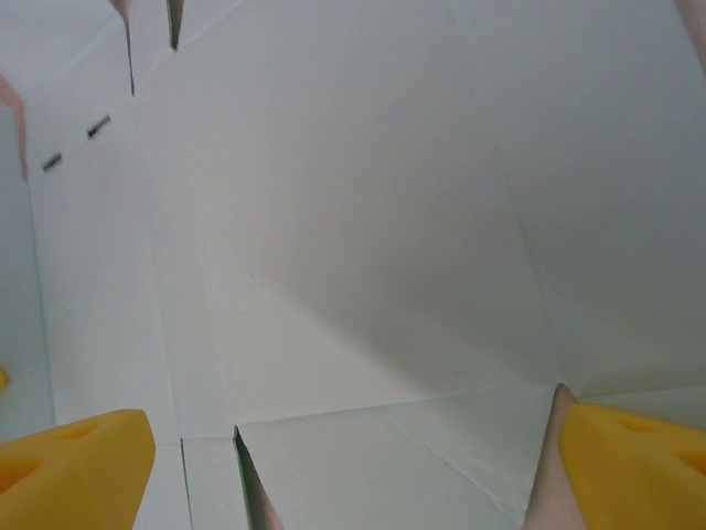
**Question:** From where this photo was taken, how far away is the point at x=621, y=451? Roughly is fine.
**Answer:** About 7 centimeters.

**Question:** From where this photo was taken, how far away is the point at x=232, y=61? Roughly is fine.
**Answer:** About 16 centimeters.

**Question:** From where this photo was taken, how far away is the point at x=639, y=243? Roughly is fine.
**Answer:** About 9 centimeters.

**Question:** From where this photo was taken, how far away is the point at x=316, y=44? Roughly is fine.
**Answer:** About 14 centimeters.

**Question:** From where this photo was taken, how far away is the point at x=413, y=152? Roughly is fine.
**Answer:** About 12 centimeters.

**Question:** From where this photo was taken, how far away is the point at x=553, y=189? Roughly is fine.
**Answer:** About 10 centimeters.

